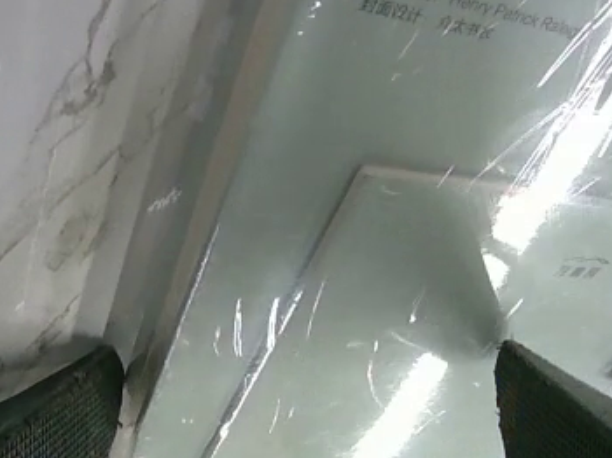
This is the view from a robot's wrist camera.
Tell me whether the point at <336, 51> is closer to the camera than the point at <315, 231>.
Yes
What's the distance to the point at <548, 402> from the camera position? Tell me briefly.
Maybe 114mm.
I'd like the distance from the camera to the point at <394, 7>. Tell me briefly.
90mm or so.
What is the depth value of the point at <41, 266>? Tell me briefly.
Maybe 103mm.
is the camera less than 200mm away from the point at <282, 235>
Yes
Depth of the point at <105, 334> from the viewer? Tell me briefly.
139mm or so.
